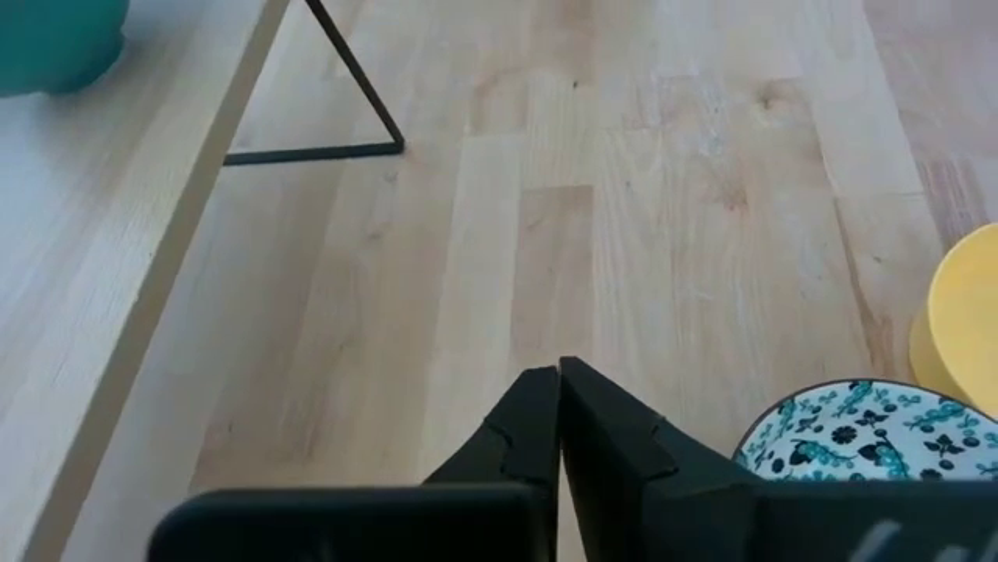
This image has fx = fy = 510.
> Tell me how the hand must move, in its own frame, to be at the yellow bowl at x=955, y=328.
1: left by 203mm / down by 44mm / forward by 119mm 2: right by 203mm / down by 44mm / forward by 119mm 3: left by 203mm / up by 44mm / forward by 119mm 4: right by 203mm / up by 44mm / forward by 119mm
2
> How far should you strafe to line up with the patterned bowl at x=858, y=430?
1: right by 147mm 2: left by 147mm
1
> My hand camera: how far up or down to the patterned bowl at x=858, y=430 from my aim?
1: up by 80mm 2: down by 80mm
2
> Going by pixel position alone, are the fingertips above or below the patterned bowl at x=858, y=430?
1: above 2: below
1
